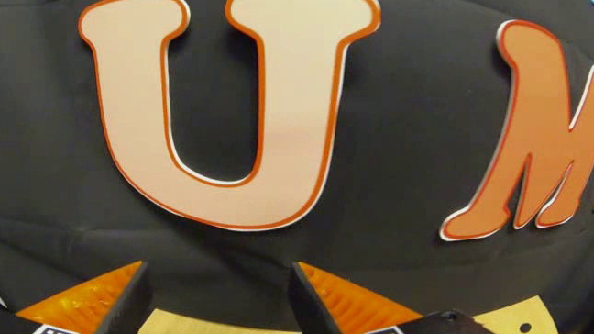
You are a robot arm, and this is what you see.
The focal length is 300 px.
The surface at 132,257 has a depth from the camera of 409 mm.
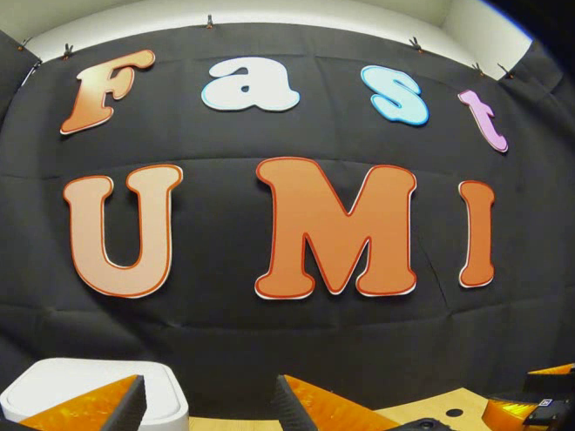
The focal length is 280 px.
The surface at 295,373 has a depth from the camera of 554 mm.
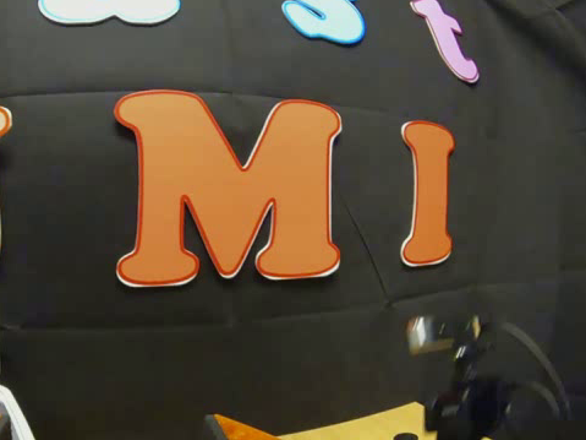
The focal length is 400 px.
The surface at 178,269 has a depth from the camera of 583 mm.
